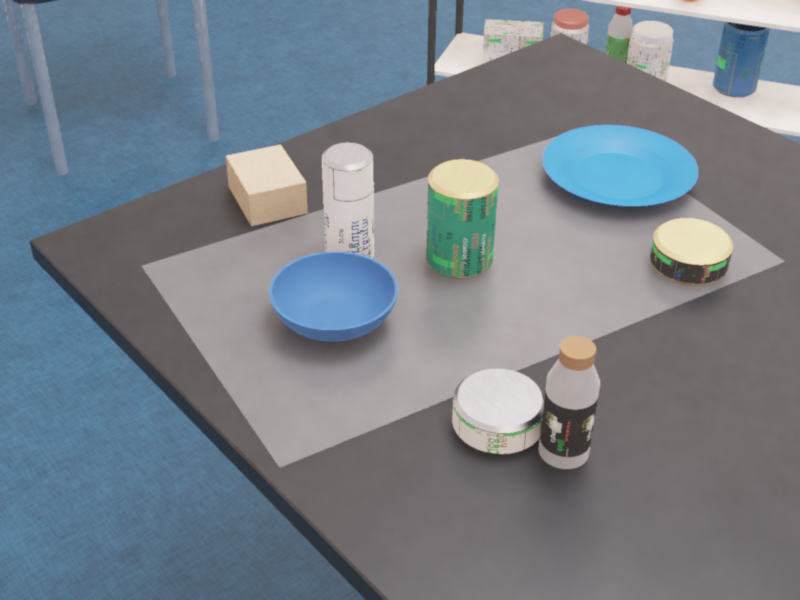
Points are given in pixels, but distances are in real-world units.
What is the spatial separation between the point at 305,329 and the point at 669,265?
0.403 metres

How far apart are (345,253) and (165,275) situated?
20.1 cm

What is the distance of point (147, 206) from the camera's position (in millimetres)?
1334

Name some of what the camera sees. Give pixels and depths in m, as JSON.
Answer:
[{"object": "plate", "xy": [620, 165], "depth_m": 1.405}]

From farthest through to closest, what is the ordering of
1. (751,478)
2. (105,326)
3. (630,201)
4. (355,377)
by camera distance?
(630,201) → (105,326) → (355,377) → (751,478)

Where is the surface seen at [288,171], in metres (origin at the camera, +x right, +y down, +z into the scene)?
(-0.130, -0.150, 1.314)

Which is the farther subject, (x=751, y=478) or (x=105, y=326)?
(x=105, y=326)

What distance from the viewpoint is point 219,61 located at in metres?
3.191

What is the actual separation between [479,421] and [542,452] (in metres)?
0.065

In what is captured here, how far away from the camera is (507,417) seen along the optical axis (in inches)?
39.69

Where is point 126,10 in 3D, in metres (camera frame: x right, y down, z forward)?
(-0.837, -0.886, 3.457)

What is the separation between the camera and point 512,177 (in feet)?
4.556

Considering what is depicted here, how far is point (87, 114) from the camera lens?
294.6 centimetres

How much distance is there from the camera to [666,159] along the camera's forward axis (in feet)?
4.606

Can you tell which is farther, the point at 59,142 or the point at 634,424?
the point at 59,142

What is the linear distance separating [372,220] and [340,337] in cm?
16.6

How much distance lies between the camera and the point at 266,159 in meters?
1.335

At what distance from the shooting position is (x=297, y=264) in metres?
1.183
